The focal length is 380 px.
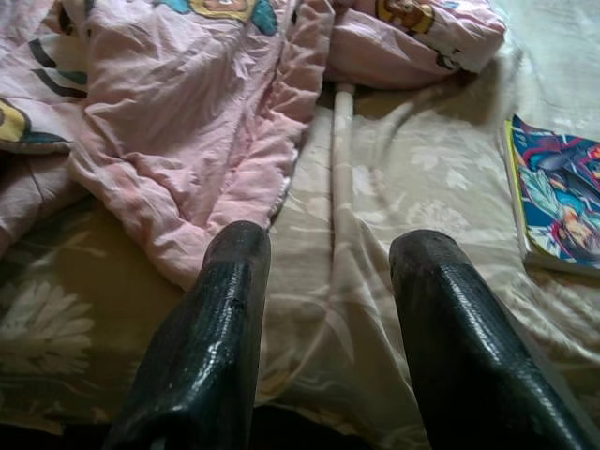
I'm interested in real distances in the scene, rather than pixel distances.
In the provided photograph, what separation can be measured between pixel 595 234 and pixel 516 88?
26.4 centimetres

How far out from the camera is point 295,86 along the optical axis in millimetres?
405

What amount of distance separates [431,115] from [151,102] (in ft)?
1.090

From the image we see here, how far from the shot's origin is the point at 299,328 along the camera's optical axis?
0.304 meters

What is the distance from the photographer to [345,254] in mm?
314

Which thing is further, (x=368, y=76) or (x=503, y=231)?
(x=368, y=76)

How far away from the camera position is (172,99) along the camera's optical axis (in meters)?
0.328

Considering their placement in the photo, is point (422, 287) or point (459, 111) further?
point (459, 111)

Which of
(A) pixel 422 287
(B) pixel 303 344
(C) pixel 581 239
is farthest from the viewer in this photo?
(C) pixel 581 239

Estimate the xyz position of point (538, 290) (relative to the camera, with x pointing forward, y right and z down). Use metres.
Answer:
(0.335, 0.213, 0.059)

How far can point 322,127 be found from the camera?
43.1 centimetres

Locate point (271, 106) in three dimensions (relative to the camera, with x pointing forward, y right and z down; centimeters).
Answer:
(40.1, -3.1, -12.5)

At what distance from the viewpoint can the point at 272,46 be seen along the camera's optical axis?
0.424m

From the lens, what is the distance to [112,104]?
307mm

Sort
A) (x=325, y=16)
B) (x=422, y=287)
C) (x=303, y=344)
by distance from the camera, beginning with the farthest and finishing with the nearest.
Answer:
(x=325, y=16) > (x=303, y=344) > (x=422, y=287)

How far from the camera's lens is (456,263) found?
7.5 cm

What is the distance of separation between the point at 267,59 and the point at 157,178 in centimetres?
19.8

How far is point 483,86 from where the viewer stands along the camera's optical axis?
20.47 inches

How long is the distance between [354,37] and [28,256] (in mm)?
400

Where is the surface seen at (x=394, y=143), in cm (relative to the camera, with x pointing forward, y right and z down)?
(43.7, 10.8, -9.3)

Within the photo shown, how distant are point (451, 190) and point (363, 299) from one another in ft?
0.563

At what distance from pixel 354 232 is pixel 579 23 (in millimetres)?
709

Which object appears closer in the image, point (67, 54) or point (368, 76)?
point (67, 54)
